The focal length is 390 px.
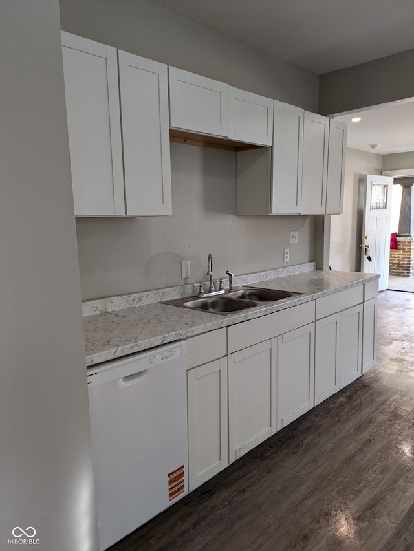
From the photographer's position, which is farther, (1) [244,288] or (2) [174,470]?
(1) [244,288]

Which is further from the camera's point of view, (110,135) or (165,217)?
(165,217)

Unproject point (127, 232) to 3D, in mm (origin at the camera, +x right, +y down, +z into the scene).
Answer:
(-464, -252, 2309)

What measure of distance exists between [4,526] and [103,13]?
2.30 m

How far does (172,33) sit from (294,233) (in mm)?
1924

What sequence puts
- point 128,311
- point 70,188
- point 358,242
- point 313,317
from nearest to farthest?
1. point 70,188
2. point 128,311
3. point 313,317
4. point 358,242

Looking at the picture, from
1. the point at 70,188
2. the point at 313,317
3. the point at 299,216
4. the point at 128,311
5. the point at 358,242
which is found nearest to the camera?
the point at 70,188

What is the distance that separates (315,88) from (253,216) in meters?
1.47

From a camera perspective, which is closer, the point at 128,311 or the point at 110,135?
the point at 110,135

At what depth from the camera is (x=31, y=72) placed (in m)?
1.08

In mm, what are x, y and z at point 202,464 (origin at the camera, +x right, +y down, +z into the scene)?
(-21, 952, 1990)

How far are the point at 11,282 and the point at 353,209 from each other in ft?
23.1

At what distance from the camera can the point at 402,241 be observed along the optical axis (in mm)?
8875

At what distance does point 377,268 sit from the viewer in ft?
24.4

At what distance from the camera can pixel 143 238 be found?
2.39m

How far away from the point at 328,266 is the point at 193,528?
9.20ft

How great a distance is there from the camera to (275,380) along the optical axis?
2416 millimetres

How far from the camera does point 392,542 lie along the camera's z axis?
1.73 metres

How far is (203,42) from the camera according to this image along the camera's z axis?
2604mm

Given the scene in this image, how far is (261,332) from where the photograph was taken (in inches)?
88.9

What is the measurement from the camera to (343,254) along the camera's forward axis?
23.4 feet

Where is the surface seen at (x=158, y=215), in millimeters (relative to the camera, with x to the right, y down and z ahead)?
(-254, -316, 2082)

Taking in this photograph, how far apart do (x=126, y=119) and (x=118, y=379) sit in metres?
1.20
